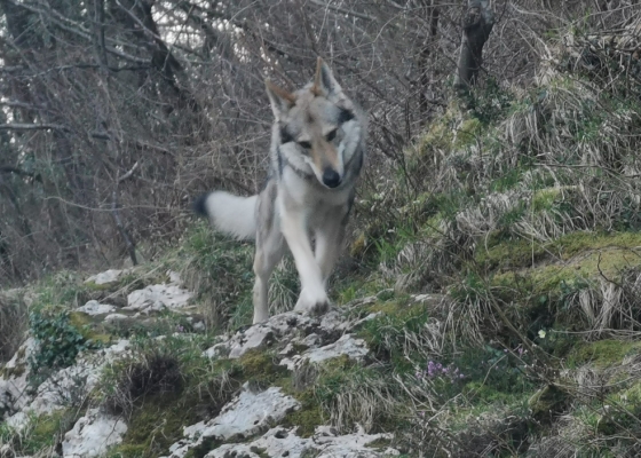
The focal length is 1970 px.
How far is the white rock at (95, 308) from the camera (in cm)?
1629.7
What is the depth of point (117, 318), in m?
15.871
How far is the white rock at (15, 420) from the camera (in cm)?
1312.1
